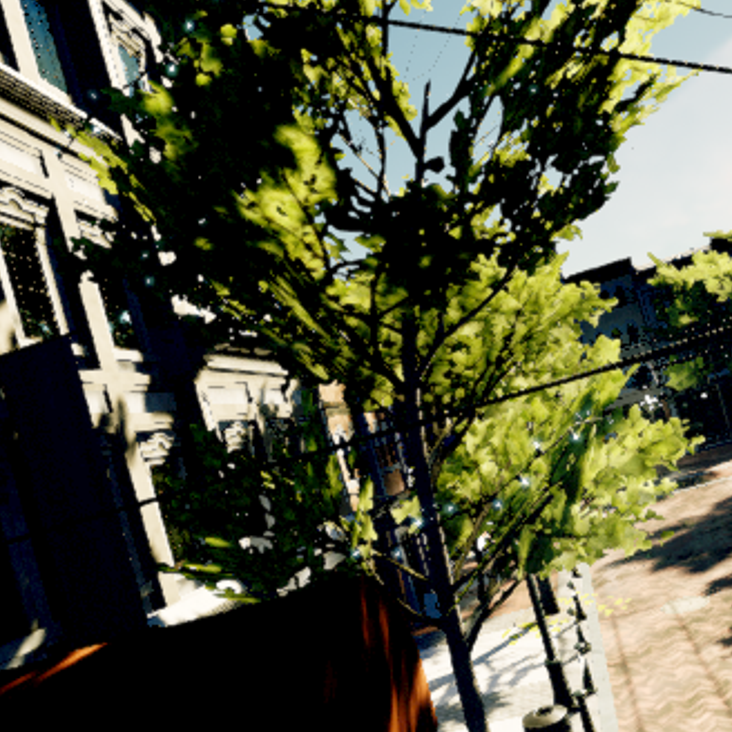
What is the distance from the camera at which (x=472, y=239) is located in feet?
18.9

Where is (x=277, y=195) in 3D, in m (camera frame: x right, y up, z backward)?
(-0.63, 1.31, -5.82)

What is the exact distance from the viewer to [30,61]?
400 inches

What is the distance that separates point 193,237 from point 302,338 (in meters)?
1.52

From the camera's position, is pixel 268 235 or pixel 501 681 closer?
pixel 268 235

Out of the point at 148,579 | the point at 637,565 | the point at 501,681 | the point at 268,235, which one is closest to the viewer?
the point at 268,235

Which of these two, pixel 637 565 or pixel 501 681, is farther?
pixel 637 565

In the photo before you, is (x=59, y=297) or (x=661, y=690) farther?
(x=661, y=690)

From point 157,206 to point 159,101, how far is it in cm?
242

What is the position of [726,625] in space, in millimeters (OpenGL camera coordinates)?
(6854, -4930, -12395)

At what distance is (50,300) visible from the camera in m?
9.23

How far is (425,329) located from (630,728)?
6.67 m

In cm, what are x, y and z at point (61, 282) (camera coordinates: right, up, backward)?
(-364, 100, -957)

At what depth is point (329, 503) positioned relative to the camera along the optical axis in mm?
6232

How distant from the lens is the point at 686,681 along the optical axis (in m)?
10.7

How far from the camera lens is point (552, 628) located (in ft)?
49.8

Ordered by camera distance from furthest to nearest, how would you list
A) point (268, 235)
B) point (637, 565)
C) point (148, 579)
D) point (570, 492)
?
point (637, 565), point (148, 579), point (268, 235), point (570, 492)

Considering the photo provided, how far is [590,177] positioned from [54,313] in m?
6.41

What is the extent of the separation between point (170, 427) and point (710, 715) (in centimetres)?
876

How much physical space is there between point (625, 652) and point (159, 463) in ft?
29.9

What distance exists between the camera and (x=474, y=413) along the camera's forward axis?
8412 mm

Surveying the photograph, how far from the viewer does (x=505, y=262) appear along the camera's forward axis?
588cm

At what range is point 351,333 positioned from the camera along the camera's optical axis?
7213mm
